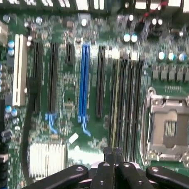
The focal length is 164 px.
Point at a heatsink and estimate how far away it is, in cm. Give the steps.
Pixel: (47, 156)
Edges: (29, 160), (66, 162)
Size in the image = √((66 - 29)² + (162 - 160)²) = 37 px
Physical size ≈ 4.7 cm
Depth = focal length · physical size / size in the image = 164 · 4.7 / 37 = 20.8 cm
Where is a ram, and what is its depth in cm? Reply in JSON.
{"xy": [115, 104], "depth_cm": 21.3}
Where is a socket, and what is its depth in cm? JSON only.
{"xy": [171, 129], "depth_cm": 21.4}
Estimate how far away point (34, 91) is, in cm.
19.5
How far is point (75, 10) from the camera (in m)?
0.21
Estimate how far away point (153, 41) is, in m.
0.21
